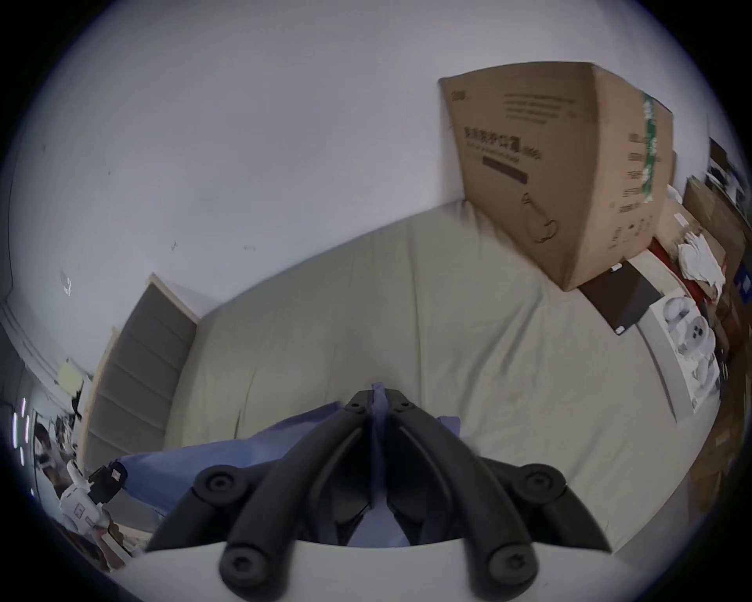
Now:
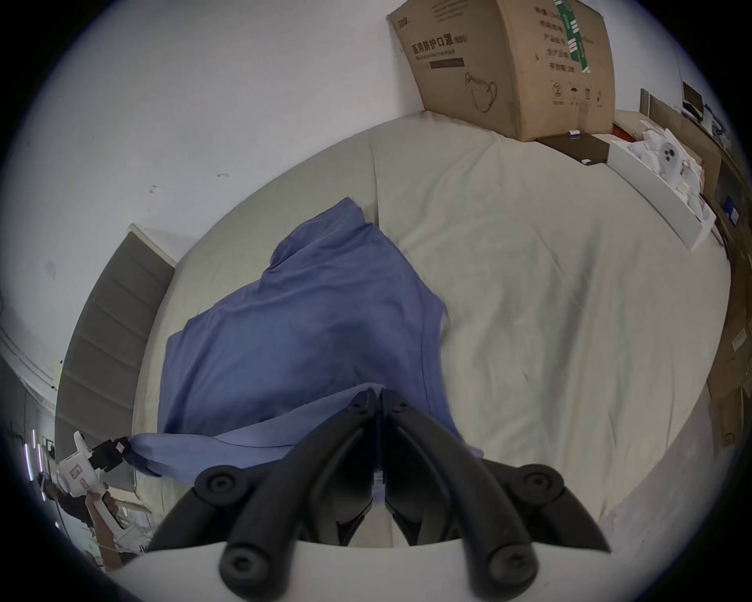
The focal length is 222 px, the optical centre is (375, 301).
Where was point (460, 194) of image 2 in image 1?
[495, 386]
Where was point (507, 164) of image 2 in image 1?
[543, 339]
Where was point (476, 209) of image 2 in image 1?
[504, 410]
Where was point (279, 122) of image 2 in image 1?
[314, 202]
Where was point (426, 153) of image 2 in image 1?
[470, 302]
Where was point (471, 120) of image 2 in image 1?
[515, 240]
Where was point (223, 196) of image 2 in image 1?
[252, 267]
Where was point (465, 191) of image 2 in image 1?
[500, 381]
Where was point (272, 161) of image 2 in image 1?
[305, 241]
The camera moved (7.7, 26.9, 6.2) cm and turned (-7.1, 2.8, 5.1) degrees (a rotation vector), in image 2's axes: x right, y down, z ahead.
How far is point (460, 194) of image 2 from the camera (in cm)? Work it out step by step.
In image 1: (495, 386)
Lens distortion: too large to triangulate
Estimated depth ≈ 32.4 cm
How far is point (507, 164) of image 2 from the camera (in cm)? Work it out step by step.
In image 1: (543, 339)
Lens distortion: too large to triangulate
Estimated depth ≈ 33.4 cm
